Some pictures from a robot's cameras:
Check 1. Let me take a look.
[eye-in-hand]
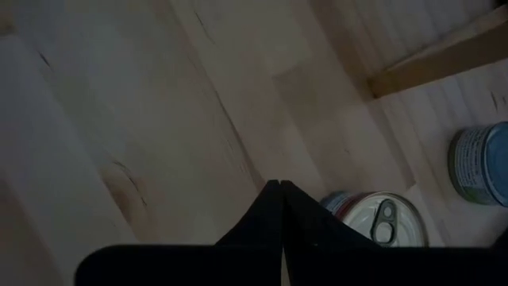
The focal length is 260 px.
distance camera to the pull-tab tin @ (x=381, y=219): 18.0 centimeters
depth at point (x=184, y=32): 18.2 centimeters
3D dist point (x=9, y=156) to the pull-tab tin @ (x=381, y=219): 23.4 centimeters
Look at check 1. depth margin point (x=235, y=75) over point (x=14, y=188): 5.1 centimeters
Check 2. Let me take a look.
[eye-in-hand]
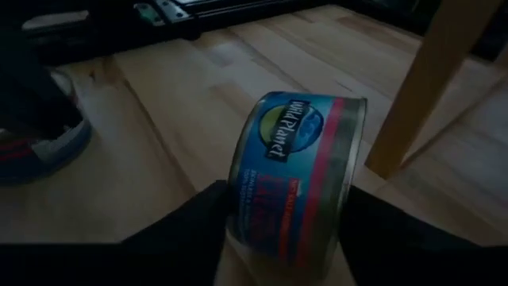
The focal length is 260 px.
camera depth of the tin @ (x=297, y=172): 8.9 centimeters
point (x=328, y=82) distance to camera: 27.4 centimeters
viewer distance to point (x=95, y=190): 17.2 centimeters
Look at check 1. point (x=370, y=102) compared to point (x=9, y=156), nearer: Point (x=9, y=156)
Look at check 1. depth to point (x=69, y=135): 15.3 centimeters
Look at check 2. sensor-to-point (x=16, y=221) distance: 15.5 centimeters
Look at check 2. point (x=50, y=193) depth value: 17.0 centimeters
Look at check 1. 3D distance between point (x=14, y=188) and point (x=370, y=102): 26.4 centimeters
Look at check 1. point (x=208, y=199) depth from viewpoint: 17.8 centimeters
